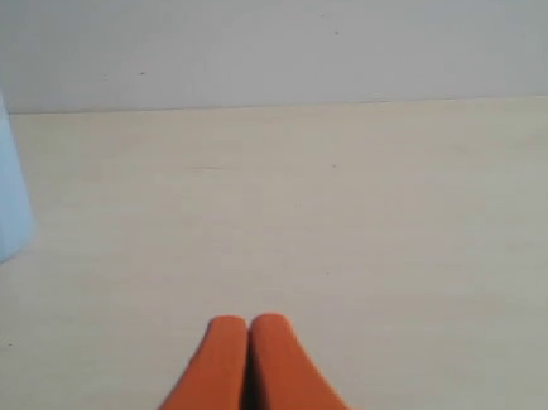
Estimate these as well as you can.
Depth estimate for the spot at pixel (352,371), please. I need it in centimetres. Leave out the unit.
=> 36.8
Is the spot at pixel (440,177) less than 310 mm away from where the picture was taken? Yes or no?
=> no
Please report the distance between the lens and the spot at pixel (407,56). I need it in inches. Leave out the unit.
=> 26.5
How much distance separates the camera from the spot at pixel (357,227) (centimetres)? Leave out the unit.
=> 49.2
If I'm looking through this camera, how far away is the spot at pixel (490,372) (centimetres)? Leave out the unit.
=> 36.8
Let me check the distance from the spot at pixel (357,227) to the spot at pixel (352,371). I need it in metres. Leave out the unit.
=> 0.148
